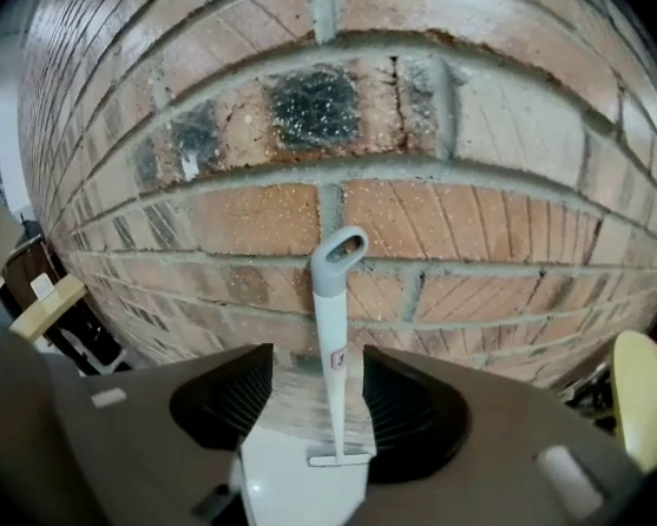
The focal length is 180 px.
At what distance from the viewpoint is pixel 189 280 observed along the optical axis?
0.532 feet

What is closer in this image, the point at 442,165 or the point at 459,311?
the point at 442,165

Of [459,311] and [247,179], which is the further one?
[459,311]

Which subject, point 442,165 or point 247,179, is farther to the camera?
point 247,179

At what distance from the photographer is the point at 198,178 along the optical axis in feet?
0.329

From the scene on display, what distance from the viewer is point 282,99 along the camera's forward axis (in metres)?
0.071

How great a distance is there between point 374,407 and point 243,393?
67 millimetres

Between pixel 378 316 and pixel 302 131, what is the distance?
141mm

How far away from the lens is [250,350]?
3.18 inches

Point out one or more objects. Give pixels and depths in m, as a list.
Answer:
- brick wall [474,232]: 0.094 m
- white broom [332,316]: 0.127 m

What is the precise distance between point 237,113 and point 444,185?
0.400 ft

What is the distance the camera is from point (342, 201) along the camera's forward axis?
98mm

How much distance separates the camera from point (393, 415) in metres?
0.065

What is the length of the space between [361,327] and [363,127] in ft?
0.486

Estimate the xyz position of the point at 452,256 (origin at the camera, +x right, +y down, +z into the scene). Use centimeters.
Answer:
(8.2, -0.4, 10.5)

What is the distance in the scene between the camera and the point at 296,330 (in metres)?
0.172

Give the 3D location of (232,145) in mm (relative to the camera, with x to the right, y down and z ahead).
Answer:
(-56, -70, 86)

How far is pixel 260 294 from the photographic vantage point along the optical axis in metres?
0.152
